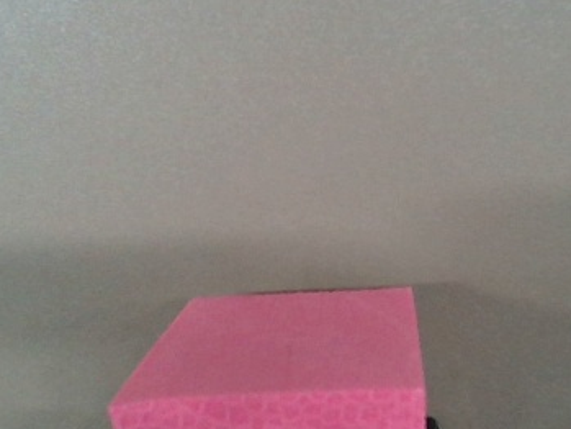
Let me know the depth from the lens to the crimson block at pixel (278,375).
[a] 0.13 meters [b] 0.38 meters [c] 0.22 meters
[a]
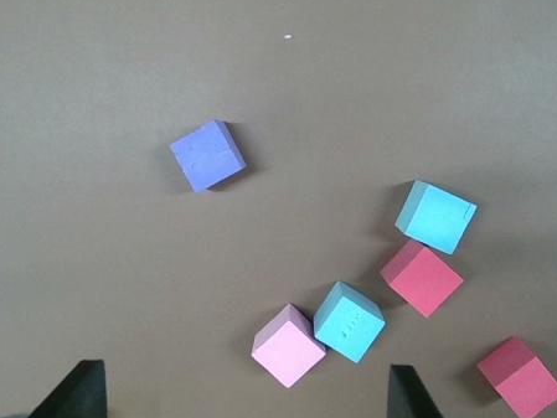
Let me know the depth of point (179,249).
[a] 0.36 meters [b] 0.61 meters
[b]
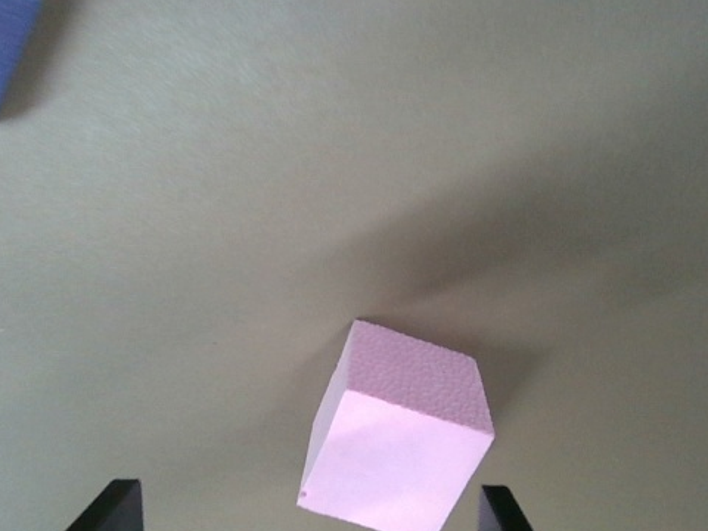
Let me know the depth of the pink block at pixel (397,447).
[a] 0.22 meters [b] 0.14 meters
[a]
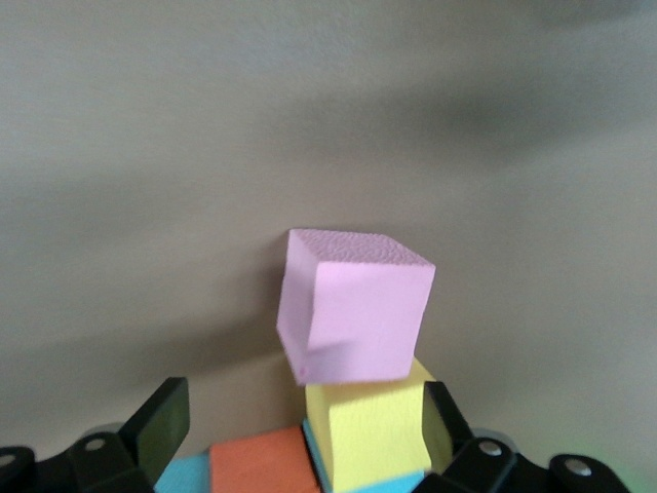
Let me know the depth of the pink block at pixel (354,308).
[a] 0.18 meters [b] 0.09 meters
[a]
